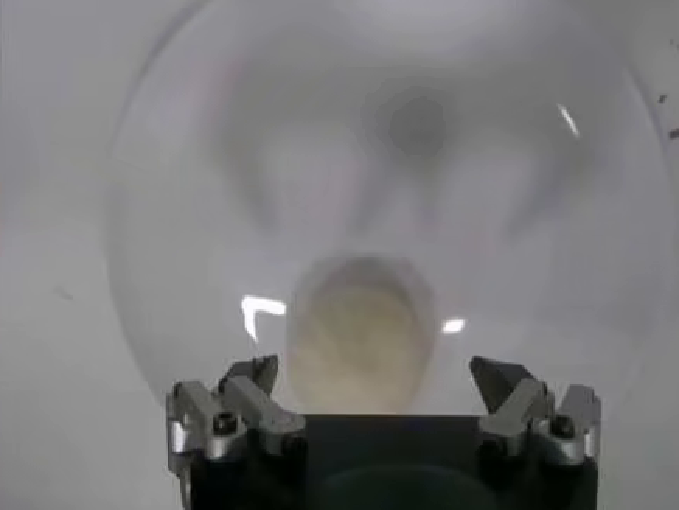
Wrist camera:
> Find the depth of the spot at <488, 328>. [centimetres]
30 centimetres
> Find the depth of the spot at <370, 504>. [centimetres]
13 centimetres
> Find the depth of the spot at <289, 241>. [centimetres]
30 centimetres
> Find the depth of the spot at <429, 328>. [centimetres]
30 centimetres
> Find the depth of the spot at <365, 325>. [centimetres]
28 centimetres
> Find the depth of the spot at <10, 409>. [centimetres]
32 centimetres
